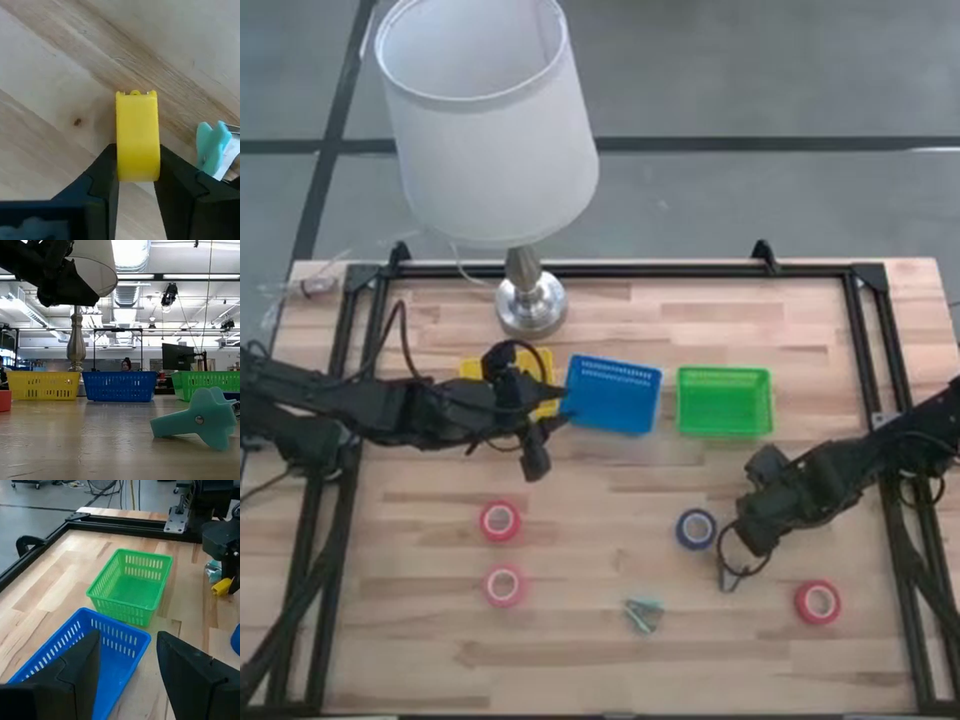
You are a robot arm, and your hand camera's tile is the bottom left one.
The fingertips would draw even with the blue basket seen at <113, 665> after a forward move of 16 centimetres.
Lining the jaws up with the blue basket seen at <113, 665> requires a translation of 1 centimetre to the left and 13 centimetres down.
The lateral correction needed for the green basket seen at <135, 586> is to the right.
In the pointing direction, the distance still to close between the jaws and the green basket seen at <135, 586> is 32 centimetres.
